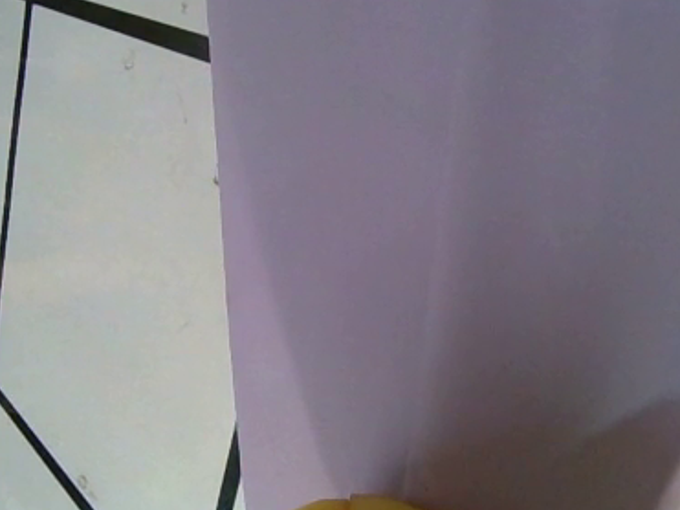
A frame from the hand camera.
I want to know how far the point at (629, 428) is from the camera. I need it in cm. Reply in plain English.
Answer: Seen from the camera, the point at (629, 428) lies at a depth of 6.9 centimetres.
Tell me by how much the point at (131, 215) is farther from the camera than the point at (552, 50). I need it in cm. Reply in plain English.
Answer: Taking the point at (552, 50) as the reference, the point at (131, 215) is farther away by 6.4 centimetres.
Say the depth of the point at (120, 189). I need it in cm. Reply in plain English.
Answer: From the viewpoint of this photo, the point at (120, 189) is 13.9 centimetres away.
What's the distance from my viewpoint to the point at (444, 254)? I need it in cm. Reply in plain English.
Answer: The distance between the lens and the point at (444, 254) is 8.4 centimetres.
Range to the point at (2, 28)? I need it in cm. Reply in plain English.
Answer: The point at (2, 28) has a depth from the camera of 17.6 centimetres.
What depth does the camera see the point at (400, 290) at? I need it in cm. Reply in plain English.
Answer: The depth of the point at (400, 290) is 8.9 centimetres.
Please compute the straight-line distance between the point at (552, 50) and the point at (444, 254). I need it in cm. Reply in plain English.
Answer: The distance separating the point at (552, 50) and the point at (444, 254) is roughly 2.5 centimetres.
